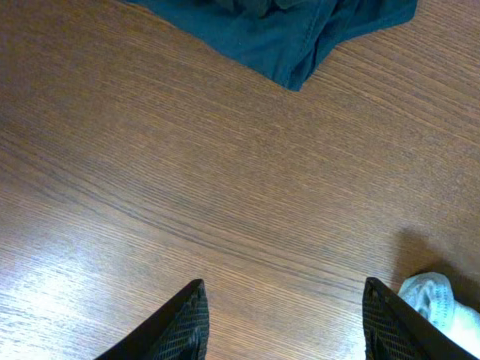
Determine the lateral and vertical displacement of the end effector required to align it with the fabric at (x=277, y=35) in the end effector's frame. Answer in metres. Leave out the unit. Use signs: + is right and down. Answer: [-0.007, -0.064]
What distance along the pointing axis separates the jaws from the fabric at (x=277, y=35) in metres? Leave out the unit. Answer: 0.165
